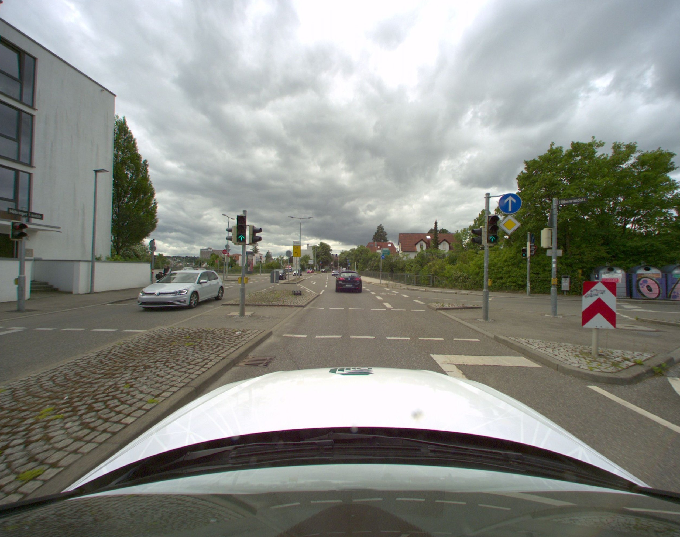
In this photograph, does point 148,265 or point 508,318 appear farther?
point 148,265

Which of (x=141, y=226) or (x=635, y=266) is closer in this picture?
(x=635, y=266)

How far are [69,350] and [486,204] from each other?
10.3 metres

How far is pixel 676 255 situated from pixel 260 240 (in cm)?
1969

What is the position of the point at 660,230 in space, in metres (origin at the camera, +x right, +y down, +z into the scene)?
(16.01, -1.89, 12.55)

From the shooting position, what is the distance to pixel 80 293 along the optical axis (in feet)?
42.1

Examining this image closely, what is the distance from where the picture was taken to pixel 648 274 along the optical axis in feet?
39.8

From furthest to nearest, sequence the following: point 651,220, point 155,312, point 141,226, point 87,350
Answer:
point 141,226, point 651,220, point 155,312, point 87,350

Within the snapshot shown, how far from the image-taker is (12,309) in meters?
8.91

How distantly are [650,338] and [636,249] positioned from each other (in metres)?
12.6

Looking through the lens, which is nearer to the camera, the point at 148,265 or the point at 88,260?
the point at 88,260

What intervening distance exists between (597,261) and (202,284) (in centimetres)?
2074

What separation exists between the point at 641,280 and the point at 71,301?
1005 inches

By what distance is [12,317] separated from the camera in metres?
7.96

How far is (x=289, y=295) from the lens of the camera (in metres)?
13.3

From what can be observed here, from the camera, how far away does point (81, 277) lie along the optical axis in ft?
42.5

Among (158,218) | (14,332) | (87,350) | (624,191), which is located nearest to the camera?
(87,350)

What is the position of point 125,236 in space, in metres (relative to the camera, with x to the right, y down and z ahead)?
(-14.85, -2.17, 18.62)

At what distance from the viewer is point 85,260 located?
1587 centimetres

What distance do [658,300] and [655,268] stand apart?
1.64 metres

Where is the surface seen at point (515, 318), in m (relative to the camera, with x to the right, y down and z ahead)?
(5.37, 1.50, 7.80)

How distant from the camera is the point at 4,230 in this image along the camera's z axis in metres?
12.5

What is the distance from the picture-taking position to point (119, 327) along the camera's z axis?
690cm
